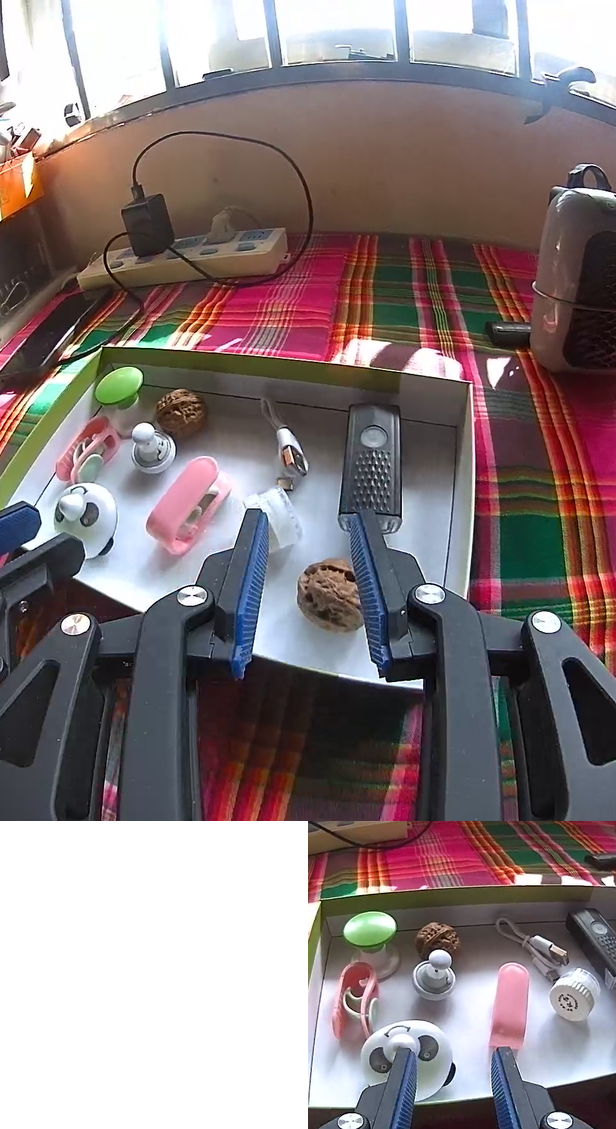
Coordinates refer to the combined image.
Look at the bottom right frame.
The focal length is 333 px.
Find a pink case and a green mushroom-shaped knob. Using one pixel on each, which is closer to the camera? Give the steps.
Pink case: at (509, 1006), depth ≈ 17.1 cm
Green mushroom-shaped knob: at (371, 933), depth ≈ 19.5 cm
Compare the depths: 17.1 < 19.5
Answer: pink case
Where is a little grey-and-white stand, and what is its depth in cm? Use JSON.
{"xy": [434, 976], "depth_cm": 18.8}
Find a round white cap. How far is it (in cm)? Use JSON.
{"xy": [574, 995], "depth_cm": 17.7}
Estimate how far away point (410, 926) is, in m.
0.237
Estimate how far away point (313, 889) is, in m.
0.289
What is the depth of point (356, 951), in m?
0.225
